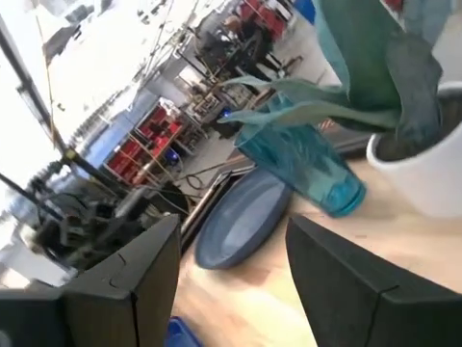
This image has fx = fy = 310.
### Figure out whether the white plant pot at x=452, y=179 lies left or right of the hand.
Right

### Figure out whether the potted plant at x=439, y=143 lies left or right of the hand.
Right

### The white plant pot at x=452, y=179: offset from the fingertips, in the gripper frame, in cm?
Right by 18.6 centimetres, then down by 3.3 centimetres, then forward by 13.5 centimetres

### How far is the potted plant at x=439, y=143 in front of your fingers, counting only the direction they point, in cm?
Roughly 14.4 centimetres

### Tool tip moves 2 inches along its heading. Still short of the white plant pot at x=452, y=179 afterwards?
Yes

